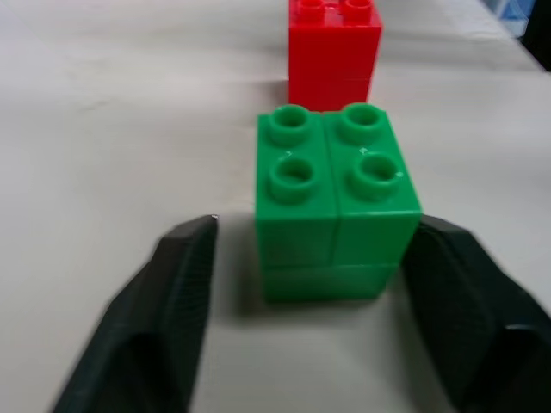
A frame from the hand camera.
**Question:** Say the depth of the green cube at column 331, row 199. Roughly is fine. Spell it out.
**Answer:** seven centimetres

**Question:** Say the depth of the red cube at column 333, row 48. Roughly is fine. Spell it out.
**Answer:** twelve centimetres

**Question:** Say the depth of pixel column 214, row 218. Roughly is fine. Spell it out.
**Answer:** ten centimetres

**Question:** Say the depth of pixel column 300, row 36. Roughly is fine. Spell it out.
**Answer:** eleven centimetres

